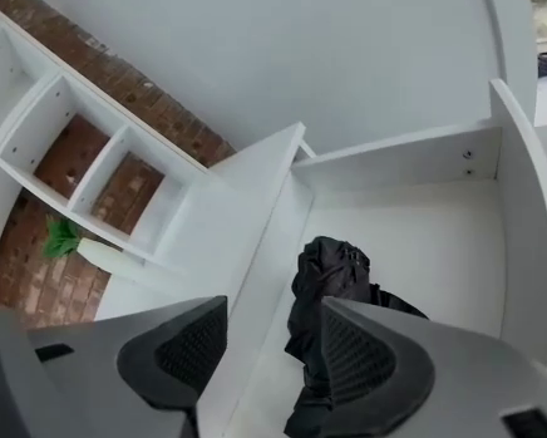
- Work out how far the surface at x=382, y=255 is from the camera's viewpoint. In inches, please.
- 8.9 in
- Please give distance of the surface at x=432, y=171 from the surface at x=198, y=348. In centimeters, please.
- 28.2 cm
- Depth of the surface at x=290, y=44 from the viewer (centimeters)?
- 38.3 cm
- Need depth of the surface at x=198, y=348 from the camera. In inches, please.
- 2.8 in
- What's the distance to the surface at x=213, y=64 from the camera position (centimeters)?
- 49.9 cm
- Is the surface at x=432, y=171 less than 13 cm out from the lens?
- No
